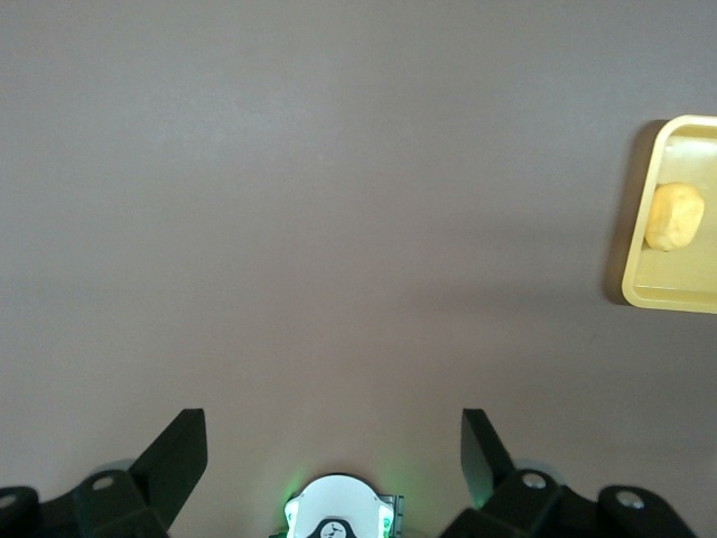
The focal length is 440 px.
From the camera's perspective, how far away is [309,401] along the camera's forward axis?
70.4 cm

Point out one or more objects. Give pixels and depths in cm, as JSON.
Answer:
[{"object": "tray", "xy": [672, 298], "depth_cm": 62.1}, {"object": "potato", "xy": [674, 216], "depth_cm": 59.3}]

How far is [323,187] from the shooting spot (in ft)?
2.046

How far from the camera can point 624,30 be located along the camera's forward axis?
55.6 centimetres

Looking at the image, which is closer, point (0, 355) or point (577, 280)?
point (577, 280)

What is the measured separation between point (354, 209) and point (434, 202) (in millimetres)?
114

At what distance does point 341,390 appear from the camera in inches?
27.40

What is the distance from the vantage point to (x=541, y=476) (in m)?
0.105

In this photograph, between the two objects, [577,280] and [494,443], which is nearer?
[494,443]

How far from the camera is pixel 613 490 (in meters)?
0.102

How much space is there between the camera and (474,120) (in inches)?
23.29

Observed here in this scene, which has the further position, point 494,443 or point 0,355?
point 0,355

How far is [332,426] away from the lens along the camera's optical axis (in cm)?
71.2

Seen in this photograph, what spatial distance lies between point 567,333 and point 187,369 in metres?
0.600

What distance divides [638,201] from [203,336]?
0.677 m

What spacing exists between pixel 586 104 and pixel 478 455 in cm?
59.7

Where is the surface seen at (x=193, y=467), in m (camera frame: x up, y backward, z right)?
(-0.063, -0.140, -0.055)

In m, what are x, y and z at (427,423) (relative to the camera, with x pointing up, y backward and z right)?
(-0.241, -0.701, 0.106)
